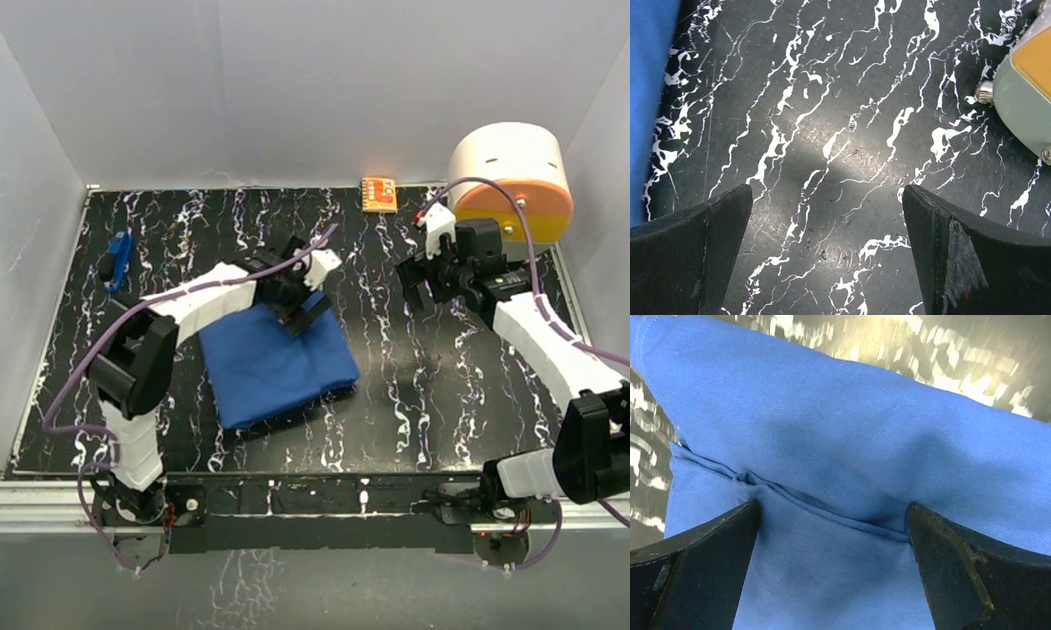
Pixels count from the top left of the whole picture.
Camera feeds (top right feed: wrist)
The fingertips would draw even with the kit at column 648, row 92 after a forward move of 11.3 centimeters.
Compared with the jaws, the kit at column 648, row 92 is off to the left.
